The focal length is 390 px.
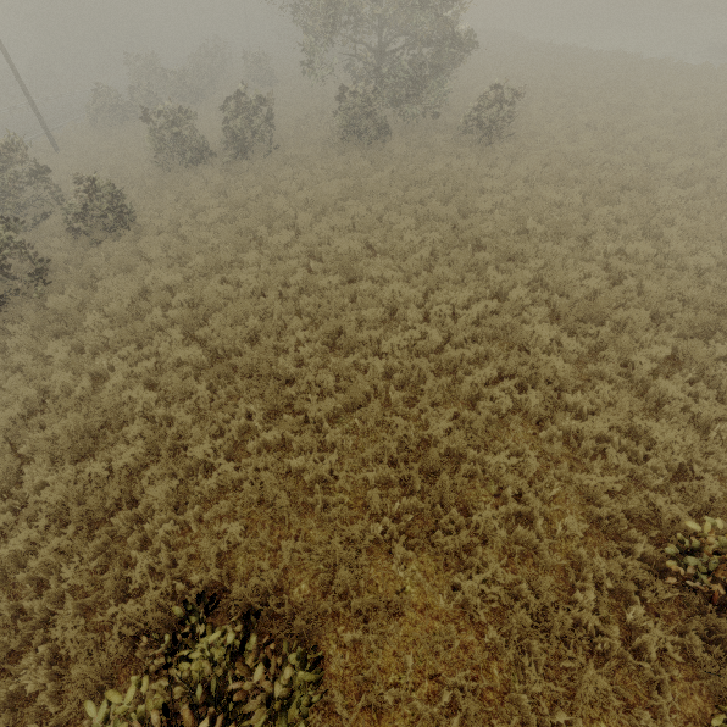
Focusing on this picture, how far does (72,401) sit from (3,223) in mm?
6727

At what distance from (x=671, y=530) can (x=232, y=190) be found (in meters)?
16.6

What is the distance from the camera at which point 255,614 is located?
490 centimetres

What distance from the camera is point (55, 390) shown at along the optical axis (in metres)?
8.34

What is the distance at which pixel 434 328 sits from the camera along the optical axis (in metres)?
8.83

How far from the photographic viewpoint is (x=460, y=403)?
288 inches

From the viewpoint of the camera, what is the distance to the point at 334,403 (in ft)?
24.1

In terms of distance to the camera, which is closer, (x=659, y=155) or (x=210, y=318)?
(x=210, y=318)

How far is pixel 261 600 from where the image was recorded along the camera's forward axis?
17.5 ft

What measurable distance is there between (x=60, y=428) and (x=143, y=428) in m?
1.75

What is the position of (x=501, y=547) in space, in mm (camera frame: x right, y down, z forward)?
(2007, 2669, 5813)

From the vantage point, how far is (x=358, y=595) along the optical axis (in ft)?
18.0

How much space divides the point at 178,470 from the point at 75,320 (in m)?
6.14

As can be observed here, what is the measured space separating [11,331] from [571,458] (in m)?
13.0

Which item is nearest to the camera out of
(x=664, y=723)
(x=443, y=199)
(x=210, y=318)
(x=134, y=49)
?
(x=664, y=723)

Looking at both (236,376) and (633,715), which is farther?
(236,376)

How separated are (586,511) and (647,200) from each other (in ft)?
33.2

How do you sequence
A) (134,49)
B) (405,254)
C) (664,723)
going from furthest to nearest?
(134,49), (405,254), (664,723)

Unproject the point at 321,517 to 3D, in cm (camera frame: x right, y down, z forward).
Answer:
(-67, 240, 613)

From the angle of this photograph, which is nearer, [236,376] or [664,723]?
[664,723]

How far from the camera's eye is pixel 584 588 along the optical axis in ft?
17.3

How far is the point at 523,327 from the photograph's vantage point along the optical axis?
8.36 meters
